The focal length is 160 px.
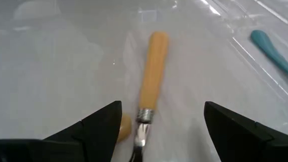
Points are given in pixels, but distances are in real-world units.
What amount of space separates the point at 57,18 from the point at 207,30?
175mm

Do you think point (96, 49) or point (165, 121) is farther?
point (96, 49)

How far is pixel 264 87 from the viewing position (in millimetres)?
142

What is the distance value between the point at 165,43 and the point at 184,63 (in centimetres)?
2.6

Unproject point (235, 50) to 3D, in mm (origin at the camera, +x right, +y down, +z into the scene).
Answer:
(98, -33, 170)

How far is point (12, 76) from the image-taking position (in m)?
0.137

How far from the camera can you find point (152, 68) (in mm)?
137

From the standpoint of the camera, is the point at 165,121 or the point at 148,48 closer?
the point at 165,121

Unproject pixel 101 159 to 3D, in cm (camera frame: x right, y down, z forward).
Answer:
(-1.9, 3.6, 7.4)

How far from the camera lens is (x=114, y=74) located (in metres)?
0.143

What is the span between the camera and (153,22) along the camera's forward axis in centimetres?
19.3

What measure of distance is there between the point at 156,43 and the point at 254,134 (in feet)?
0.366

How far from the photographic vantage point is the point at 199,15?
8.15 inches

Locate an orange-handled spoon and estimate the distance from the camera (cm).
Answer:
(152, 75), 13.3 cm

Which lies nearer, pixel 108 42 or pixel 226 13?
pixel 108 42

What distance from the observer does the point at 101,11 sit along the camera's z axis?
0.202 meters

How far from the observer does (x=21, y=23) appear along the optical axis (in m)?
0.180

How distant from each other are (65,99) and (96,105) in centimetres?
2.6
